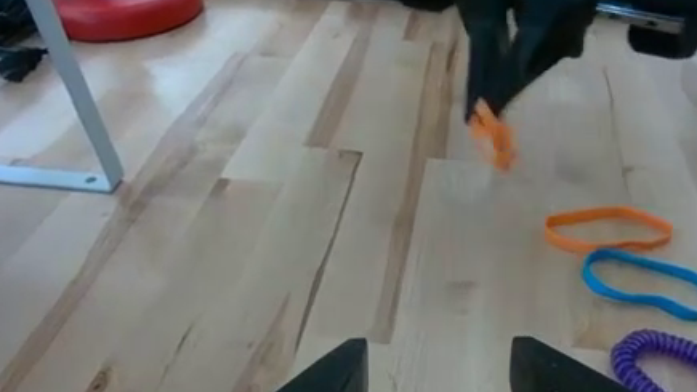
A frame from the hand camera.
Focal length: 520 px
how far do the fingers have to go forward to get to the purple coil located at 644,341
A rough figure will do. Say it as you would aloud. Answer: thirteen centimetres
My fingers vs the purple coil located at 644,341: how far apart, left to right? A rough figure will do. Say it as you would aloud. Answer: eleven centimetres to the right
